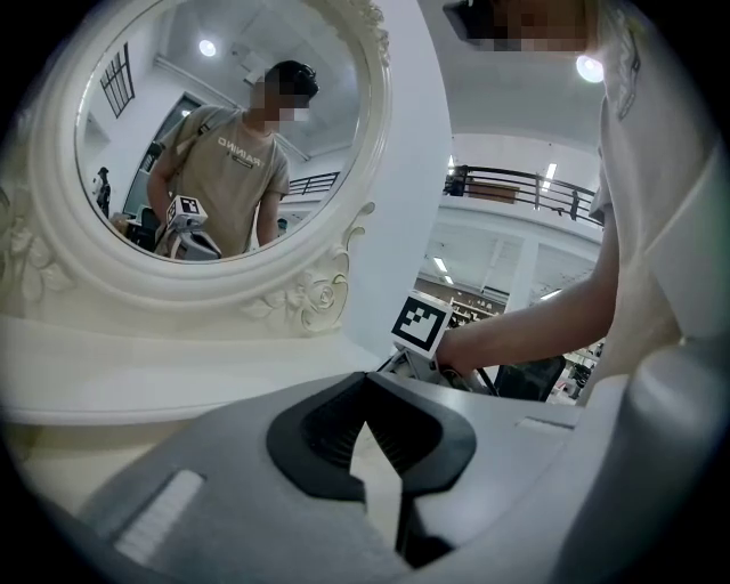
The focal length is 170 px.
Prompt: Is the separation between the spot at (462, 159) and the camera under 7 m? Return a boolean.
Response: True

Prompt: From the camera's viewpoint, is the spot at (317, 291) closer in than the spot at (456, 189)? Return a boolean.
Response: True

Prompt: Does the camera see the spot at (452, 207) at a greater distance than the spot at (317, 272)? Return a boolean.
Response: True

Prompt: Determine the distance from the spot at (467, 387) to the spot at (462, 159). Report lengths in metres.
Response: 4.767 m

